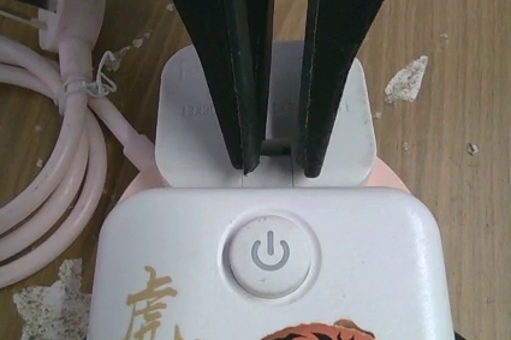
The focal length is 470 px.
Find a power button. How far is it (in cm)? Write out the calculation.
Location: (269, 250)
Opposite edges: (229, 257), (312, 257)
Apparent span = 312 - 229 = 83 px
Actual span ≈ 1.2 cm
Distance = focal length * actual span / apparent span = 470 * 1.2 / 83 = 6.8 cm
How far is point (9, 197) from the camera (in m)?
0.175
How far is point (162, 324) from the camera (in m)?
0.067
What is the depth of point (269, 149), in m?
0.136
